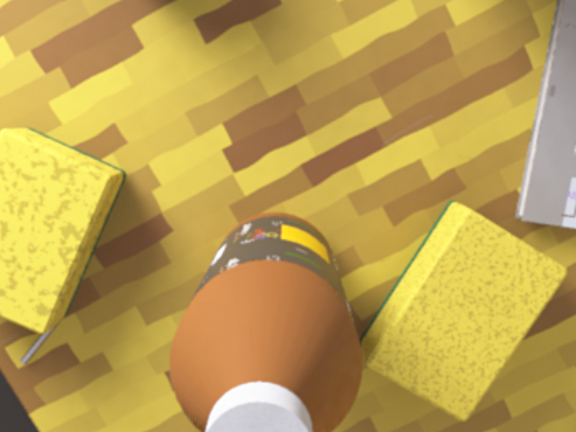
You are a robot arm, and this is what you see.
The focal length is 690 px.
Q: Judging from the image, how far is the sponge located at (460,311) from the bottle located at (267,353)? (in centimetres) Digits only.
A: 17.4
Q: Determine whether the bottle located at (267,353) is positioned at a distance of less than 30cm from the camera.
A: Yes
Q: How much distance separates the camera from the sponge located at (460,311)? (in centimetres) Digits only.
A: 35.6
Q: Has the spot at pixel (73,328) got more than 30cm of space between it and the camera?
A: Yes
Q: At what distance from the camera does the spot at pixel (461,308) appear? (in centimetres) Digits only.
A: 35.6
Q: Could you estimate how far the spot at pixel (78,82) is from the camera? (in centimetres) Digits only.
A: 37.8
